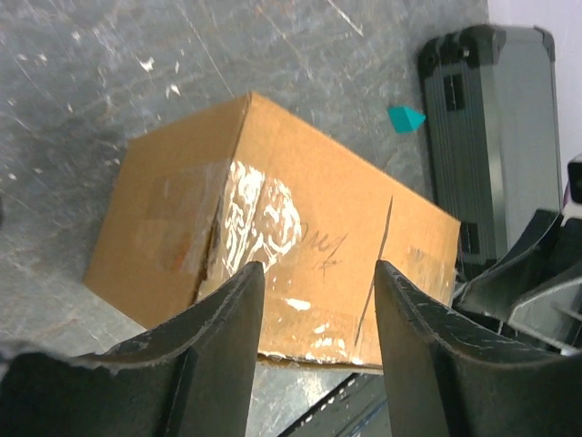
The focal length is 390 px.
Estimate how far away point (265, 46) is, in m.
0.358
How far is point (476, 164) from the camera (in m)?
0.491
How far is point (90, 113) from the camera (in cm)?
26.5
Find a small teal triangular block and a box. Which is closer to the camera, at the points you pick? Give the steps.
Small teal triangular block: at (406, 117), depth ≈ 47.1 cm
Box: at (243, 190), depth ≈ 16.7 cm
Comparison: 16.7 < 47.1
Closer to the camera: box
